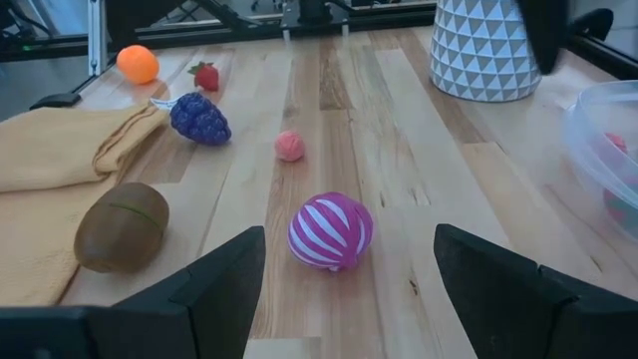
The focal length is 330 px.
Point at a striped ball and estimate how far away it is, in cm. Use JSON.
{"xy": [331, 231], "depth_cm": 18.9}
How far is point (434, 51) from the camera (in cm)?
38.7
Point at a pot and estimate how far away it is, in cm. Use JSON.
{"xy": [485, 49], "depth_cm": 32.9}
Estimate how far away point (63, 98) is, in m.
0.454
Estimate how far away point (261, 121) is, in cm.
37.5
